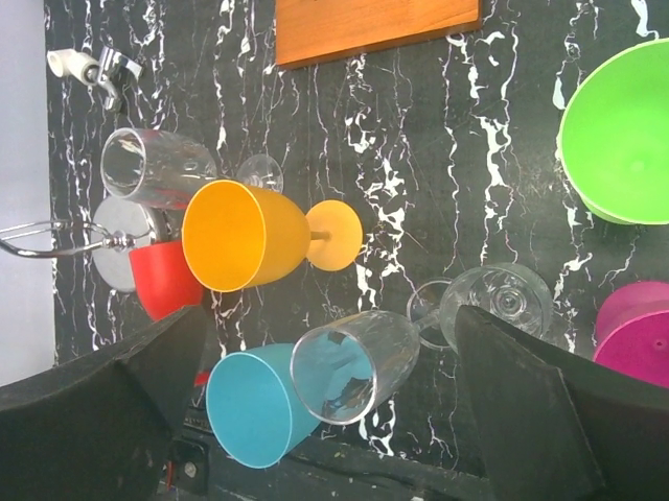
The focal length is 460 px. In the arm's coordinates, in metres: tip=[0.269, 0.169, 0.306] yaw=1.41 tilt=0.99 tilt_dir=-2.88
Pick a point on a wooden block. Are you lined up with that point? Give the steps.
Wooden block: pixel (329, 30)
Going straight down, the gripper lands at: (461, 279)
Offset right in the image: about -0.152 m
Offset up in the image: about 0.240 m
Image right, in the arm's axes = (cos(yaw), sin(yaw)) = (cos(1.41), sin(1.41)) = (0.160, 0.987)
Image up, in the arm's axes = (-sin(yaw), cos(yaw)) = (-0.987, 0.160)
Move = offset right * image right + offset up * image up = -0.152 * (0.160, 0.987) + 0.240 * (-0.987, 0.160) = (-0.261, -0.112) m
New position = tip + move = (0.269, 0.169) + (-0.261, -0.112) = (0.008, 0.057) m
Distance to move = sqrt((-0.261)^2 + (-0.112)^2) = 0.284 m
Lined up (within 0.02 m)? 0.284 >= 0.02, so no
